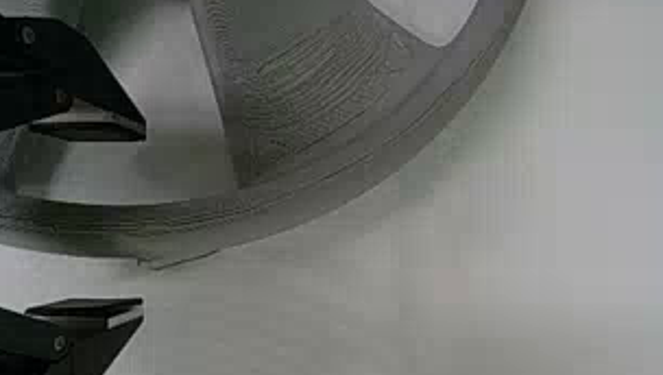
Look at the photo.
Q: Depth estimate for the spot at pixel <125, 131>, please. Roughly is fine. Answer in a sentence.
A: The spot at pixel <125, 131> lies at roughly 6 in from the camera.
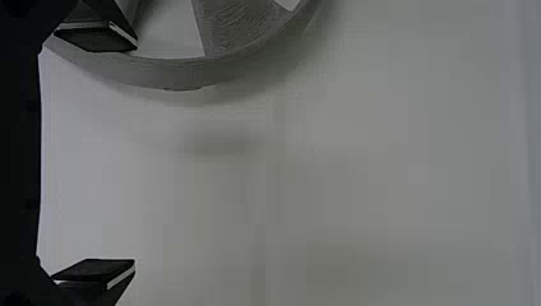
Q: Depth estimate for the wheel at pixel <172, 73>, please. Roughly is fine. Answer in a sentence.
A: The wheel at pixel <172, 73> lies at roughly 8 in from the camera.
